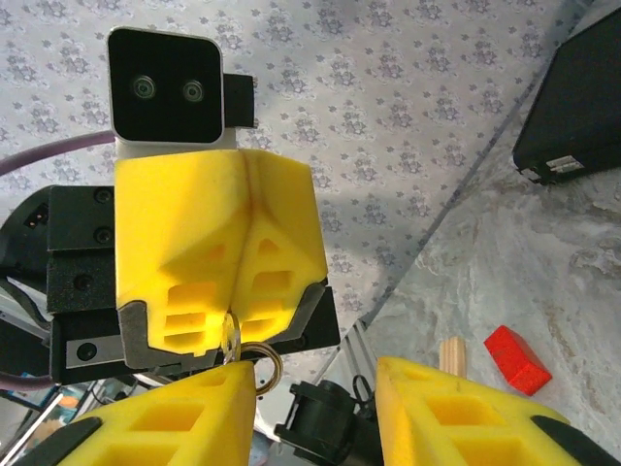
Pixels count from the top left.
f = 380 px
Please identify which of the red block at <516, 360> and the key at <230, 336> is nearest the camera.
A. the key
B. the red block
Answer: A
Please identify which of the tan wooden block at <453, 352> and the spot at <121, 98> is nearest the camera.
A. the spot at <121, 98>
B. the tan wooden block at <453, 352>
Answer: A
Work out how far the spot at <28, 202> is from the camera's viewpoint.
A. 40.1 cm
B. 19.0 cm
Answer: B
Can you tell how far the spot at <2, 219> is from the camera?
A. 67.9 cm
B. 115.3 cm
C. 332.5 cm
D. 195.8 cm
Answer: A
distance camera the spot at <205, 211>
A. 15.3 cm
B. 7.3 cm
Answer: B
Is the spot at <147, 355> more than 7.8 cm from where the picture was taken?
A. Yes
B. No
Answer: A
